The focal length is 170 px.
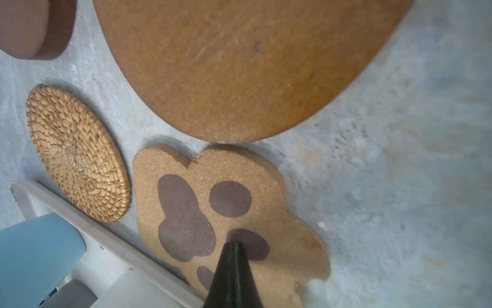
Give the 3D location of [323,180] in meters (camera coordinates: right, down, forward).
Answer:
(0.037, 0.010, 0.071)

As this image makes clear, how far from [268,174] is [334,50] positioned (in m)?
0.04

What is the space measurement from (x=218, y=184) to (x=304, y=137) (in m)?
0.04

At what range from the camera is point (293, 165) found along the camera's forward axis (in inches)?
2.87

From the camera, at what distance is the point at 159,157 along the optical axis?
9.4cm

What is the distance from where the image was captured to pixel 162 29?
0.06 metres

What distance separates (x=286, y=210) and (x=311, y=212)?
0.01 m

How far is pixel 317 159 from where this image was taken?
6.9cm

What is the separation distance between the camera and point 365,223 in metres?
0.07

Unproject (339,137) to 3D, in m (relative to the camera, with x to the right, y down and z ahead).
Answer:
(0.039, -0.006, 0.063)

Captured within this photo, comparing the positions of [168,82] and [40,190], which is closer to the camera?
[168,82]

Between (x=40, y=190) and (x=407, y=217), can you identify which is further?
(x=40, y=190)

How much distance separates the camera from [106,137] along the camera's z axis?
111mm

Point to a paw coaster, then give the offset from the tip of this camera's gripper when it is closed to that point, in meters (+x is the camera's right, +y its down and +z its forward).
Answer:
(203, 203), offset (-0.015, -0.026, -0.001)

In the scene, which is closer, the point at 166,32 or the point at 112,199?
the point at 166,32

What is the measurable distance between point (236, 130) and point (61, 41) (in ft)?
0.37

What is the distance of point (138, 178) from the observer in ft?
0.36

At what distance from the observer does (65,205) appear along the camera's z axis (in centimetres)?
17.1
